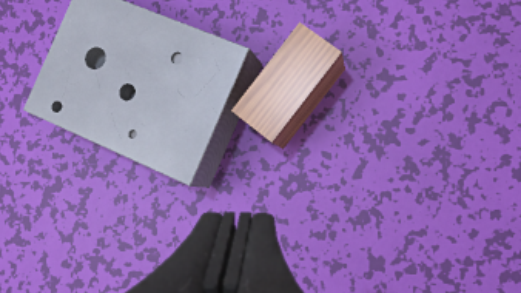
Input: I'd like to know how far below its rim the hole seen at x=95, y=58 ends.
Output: about 1.0 cm
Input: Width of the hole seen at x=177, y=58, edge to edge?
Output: about 0.7 cm
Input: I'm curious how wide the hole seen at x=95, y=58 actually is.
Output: about 1.3 cm
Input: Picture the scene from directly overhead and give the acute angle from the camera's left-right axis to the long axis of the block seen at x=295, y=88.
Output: about 51 degrees
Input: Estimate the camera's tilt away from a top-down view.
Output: about 14 degrees
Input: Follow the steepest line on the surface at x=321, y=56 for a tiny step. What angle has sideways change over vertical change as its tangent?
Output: about 90 degrees
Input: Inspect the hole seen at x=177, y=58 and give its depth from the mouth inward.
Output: about 0.3 cm
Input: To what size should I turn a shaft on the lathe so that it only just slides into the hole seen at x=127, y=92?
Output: about 1.0 cm
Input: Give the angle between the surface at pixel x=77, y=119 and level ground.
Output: about 0 degrees
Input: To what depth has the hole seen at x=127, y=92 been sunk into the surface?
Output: about 1.2 cm
